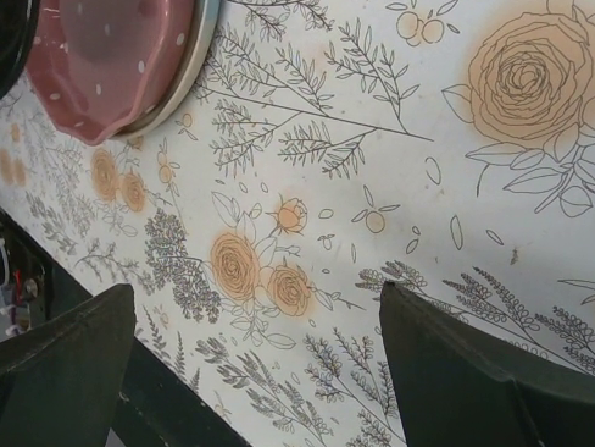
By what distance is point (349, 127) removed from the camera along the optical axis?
20.5 cm

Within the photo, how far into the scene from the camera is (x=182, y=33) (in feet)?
0.763

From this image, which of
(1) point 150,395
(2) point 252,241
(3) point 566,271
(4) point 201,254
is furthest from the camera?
(1) point 150,395

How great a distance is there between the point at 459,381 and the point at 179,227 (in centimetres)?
23.3

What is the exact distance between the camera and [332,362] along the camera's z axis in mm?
235

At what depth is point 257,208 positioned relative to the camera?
0.249 meters

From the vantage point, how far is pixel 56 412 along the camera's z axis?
0.290 feet

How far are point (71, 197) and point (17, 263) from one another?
163mm

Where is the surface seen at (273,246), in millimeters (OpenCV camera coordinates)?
(-13, 12, 247)

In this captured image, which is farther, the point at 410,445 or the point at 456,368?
the point at 410,445

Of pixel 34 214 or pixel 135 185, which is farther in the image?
pixel 34 214

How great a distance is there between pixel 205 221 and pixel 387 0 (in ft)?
0.505

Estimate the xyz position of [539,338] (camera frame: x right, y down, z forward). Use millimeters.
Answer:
(84, 40, 171)

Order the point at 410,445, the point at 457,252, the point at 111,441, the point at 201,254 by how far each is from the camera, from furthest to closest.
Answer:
the point at 111,441
the point at 201,254
the point at 457,252
the point at 410,445

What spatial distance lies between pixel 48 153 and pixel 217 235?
229mm

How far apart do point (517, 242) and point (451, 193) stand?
0.028 metres

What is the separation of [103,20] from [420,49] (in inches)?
7.78

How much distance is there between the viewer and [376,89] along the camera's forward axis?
0.637 ft

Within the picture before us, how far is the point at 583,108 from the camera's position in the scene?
0.495 ft

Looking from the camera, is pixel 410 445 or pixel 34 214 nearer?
pixel 410 445

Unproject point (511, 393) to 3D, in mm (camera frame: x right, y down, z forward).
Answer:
(32, 25, 72)

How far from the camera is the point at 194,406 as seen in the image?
325 millimetres

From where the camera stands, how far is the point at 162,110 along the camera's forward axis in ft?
0.861
